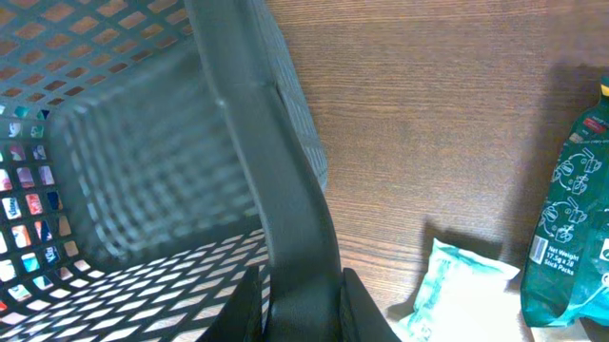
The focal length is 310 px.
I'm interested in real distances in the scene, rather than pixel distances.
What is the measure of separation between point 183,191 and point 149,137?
0.264 ft

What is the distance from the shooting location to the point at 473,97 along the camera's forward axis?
31.7 centimetres

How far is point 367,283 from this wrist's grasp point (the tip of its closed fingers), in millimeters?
292

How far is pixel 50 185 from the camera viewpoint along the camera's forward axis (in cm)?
39.8

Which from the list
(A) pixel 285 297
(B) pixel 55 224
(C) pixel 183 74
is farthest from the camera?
(B) pixel 55 224

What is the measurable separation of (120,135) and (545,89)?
1.589 feet

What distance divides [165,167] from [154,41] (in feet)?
0.48

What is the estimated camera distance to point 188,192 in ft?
1.25

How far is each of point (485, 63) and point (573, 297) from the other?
22.5 centimetres

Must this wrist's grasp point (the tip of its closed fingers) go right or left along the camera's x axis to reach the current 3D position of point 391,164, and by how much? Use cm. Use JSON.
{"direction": "right", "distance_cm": 10.0}

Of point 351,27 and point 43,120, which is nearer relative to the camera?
point 351,27

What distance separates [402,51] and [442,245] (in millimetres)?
209

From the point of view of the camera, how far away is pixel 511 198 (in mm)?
315

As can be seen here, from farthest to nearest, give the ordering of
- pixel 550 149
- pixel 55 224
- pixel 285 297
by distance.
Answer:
1. pixel 55 224
2. pixel 550 149
3. pixel 285 297

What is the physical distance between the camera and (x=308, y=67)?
0.36 meters

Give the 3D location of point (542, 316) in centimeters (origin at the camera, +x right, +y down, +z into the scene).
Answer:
(22.4, 13.7, 28.4)

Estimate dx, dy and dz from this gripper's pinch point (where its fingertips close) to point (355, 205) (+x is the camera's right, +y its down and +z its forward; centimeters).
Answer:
(6.2, 0.6, 26.1)

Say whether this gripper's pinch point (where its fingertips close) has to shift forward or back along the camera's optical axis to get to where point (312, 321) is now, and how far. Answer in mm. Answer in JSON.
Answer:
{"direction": "back", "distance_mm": 18}

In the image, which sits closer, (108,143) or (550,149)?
(550,149)

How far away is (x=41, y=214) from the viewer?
0.38 metres

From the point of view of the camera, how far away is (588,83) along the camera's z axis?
29.1 cm

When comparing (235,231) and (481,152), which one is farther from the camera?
(235,231)

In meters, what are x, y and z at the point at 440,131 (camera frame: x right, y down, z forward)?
(0.147, -0.041, 0.327)

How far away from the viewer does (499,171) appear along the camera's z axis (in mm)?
315

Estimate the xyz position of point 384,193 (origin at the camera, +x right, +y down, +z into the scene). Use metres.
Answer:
(0.093, 0.026, 0.346)

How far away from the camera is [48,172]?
0.40m

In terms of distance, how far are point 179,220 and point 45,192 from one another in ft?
0.58
